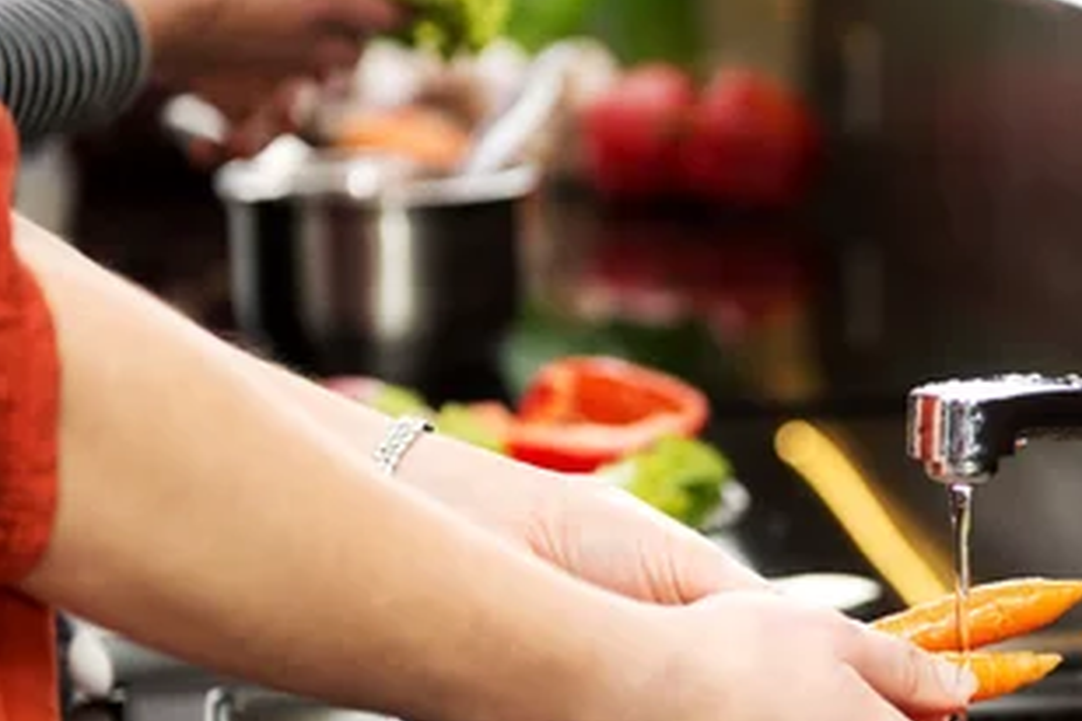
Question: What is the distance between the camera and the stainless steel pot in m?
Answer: around 2.38 m

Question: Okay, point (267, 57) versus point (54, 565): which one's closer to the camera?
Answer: point (54, 565)

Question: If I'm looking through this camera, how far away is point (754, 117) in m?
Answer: around 2.82 m

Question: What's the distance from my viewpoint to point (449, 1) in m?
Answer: around 2.33 m

